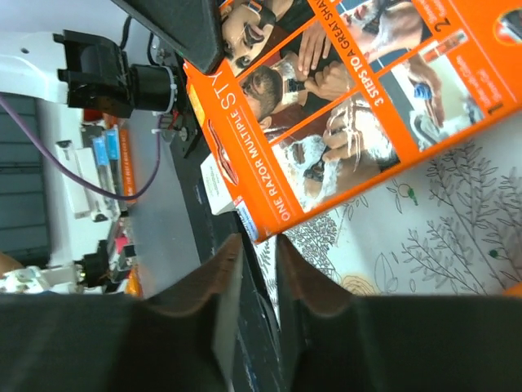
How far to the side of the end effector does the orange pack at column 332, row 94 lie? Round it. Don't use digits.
Three centimetres to the right.
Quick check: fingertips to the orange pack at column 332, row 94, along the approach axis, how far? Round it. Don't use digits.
Two centimetres.
